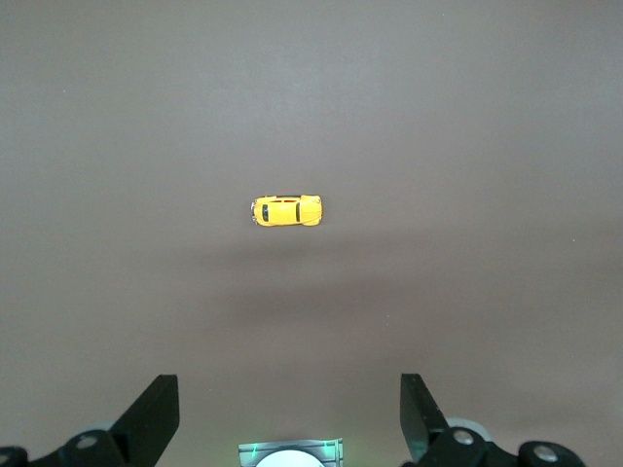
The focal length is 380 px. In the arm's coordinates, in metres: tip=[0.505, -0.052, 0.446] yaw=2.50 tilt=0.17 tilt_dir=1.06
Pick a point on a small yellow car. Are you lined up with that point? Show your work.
Small yellow car: pixel (286, 209)
Spot straight below the gripper: (301, 208)
Offset right in the image: about -0.022 m
Offset up in the image: about 0.000 m
Image right, in the arm's axes = (cos(yaw), sin(yaw)) = (cos(2.50), sin(2.50)) = (-0.801, 0.598)
Image up, in the arm's axes = (-sin(yaw), cos(yaw)) = (-0.598, -0.801)
Move = offset right * image right + offset up * image up = -0.022 * (-0.801, 0.598) + 0.000 * (-0.598, -0.801) = (0.018, -0.013) m
New position = tip + move = (0.505, -0.052) + (0.018, -0.013) = (0.523, -0.065) m
Length of the move = sqrt(0.018^2 + (-0.013)^2) = 0.022 m
Lined up (within 0.02 m)? 0.022 >= 0.02, so no
